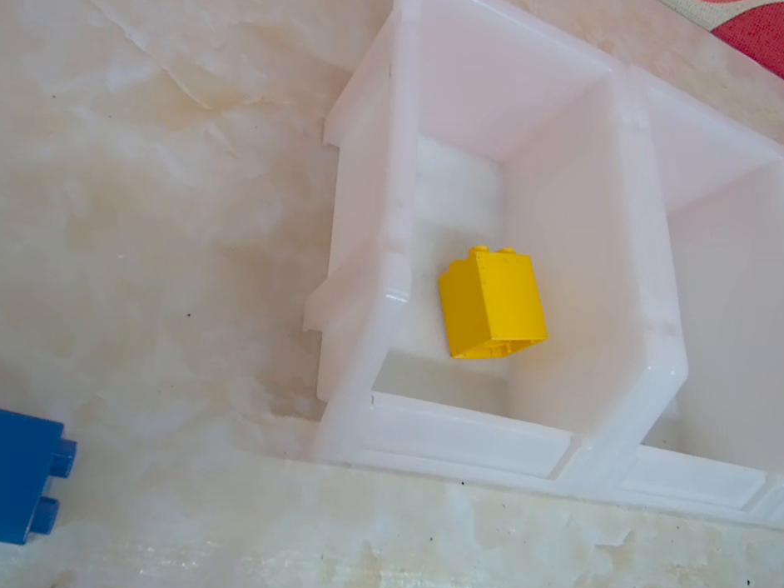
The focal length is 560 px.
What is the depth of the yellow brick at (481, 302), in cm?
25.4
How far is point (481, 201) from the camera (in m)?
0.307
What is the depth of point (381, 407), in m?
0.195
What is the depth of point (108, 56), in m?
0.242
